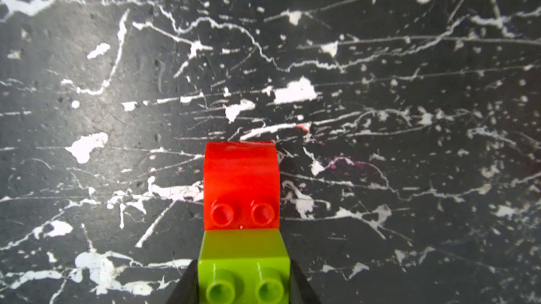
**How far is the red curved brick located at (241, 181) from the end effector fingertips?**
3.5 centimeters.

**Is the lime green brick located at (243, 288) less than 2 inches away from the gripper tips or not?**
Yes.

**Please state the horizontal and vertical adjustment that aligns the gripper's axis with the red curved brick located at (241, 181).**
Left 0.2 centimeters; up 3.2 centimeters.

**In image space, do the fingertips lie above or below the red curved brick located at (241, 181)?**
Below.

